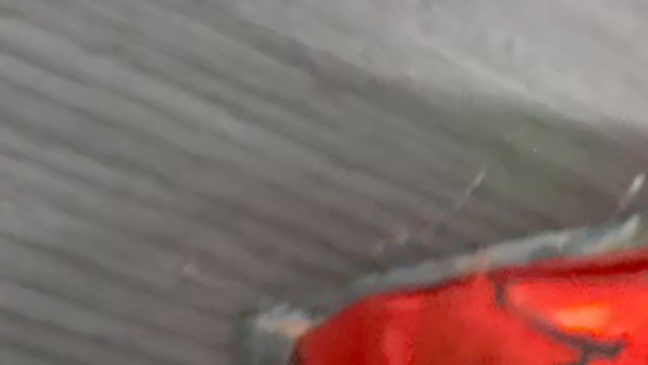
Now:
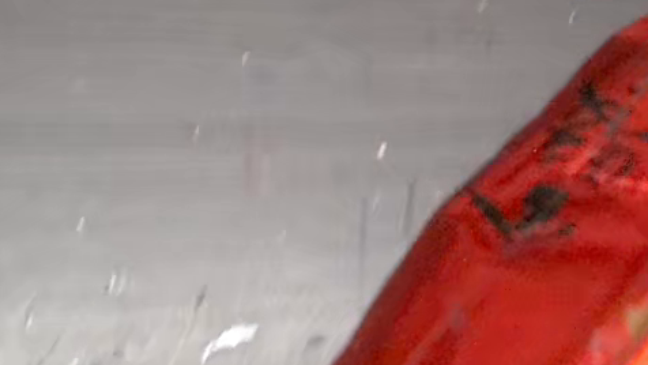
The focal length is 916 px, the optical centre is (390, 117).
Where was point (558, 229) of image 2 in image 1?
moved
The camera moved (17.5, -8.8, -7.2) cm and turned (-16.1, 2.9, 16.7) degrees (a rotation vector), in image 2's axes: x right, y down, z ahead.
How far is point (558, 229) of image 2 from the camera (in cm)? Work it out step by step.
Same point in image 1: it moved, so can't triangulate
Estimated depth ≈ 8.9 cm
